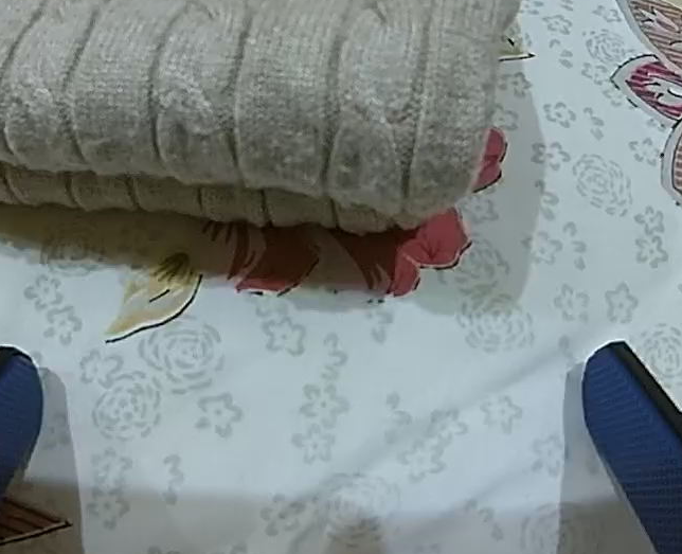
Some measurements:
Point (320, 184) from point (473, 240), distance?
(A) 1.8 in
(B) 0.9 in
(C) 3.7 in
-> (A)
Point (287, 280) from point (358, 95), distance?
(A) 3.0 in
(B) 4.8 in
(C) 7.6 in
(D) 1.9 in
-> (D)
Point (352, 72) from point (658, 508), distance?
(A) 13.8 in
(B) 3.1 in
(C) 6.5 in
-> (B)
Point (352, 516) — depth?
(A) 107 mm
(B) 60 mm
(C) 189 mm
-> (A)
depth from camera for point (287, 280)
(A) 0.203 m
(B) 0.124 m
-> (B)
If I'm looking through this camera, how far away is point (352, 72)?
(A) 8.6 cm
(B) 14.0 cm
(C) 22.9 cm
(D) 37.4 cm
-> (A)
